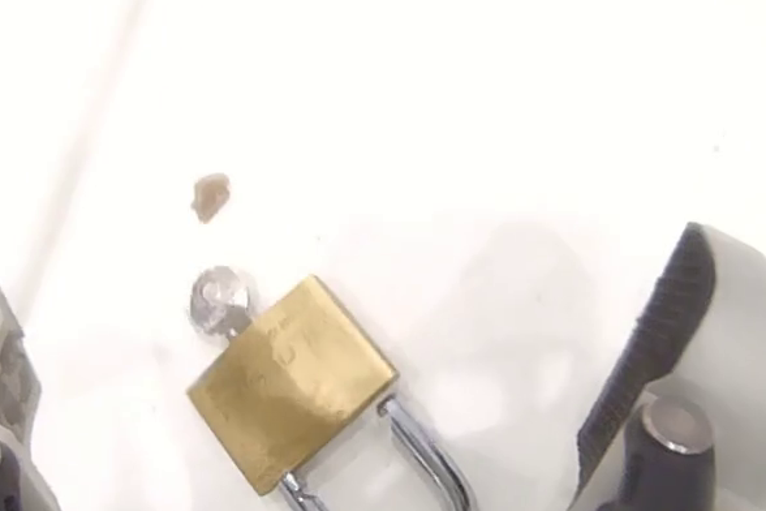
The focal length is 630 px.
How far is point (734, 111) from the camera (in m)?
0.148
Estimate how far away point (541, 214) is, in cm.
15.5
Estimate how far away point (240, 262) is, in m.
0.174
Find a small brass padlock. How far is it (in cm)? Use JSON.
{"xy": [300, 369], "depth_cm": 15.3}
